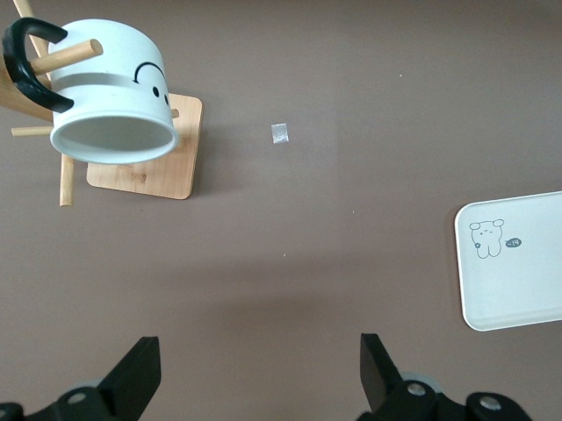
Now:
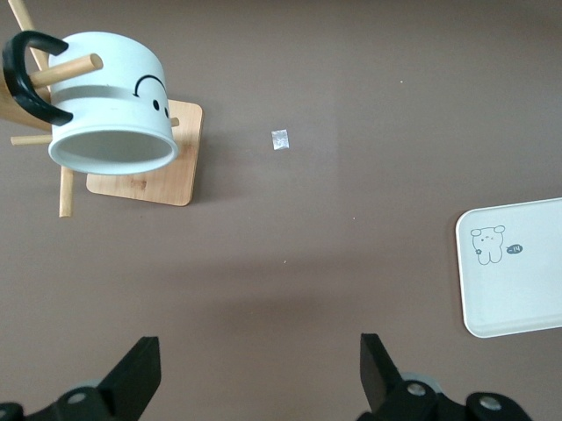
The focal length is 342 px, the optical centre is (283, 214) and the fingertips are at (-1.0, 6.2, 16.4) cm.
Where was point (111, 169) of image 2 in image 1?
[111, 158]
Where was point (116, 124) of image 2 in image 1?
[116, 110]
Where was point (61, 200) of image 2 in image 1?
[62, 189]
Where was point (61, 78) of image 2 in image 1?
[61, 64]
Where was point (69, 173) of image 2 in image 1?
[70, 162]
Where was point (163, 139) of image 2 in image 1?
[164, 125]
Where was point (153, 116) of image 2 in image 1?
[153, 102]
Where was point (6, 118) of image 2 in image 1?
[7, 106]
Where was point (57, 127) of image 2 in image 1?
[58, 114]
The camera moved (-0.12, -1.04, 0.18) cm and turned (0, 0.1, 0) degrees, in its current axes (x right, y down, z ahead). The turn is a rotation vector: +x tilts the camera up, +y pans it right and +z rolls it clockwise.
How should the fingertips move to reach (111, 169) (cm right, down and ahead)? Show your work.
Same point in image 1: (111, 158)
Lens distortion: small
With the camera's turn undone = (111, 158) rotated by (0, -0.1, 0) degrees = (110, 158)
Parallax in y = 158 - 169 = -11 px
Pixels from centre = 158 - 214 = -56 px
Depth = (focal length × move down - pixels from centre × move ahead) / parallax = (342 × (-1.04) - (-56) × 0.18) / (-11) = (-355.68 - (-10.08)) / (-11) = -345.6 / (-11) = 31.4 cm
Right of the camera ≈ -16.0 cm
Down from the camera ≈ -4.2 cm
Offset = (right, down, depth) - fingertips = (-16.0, -4.2, 31.4) - (-1.0, 6.2, 16.4) = (-15.0, -10.4, 15.0) cm
If I closed now, would that point be between the fingertips? no
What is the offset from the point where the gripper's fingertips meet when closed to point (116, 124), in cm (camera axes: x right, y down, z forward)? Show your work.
Same point in image 1: (116, 110)
Lens distortion: small
With the camera's turn undone = (116, 110) rotated by (0, -0.1, 0) degrees = (115, 110)
Parallax in y = 110 - 124 = -14 px
Pixels from centre = 110 - 214 = -104 px
Depth = (focal length × move down - pixels from centre × move ahead) / parallax = (342 × (-1.04) - (-104) × 0.18) / (-14) = (-355.68 - (-18.72)) / (-14) = -336.96 / (-14) = 24.1 cm
Right of the camera = (x - centre x) × depth / focal length = (116 - 283) × 24.1 / 342 = -11.8 cm
Down from the camera = (y - centre y) × depth / focal length = (124 - 214) × 24.1 / 342 = -6.3 cm
Offset = (right, down, depth) - fingertips = (-11.8, -6.3, 24.1) - (-1.0, 6.2, 16.4) = (-10.8, -12.5, 7.7) cm
If I closed now, would that point be between the fingertips? no
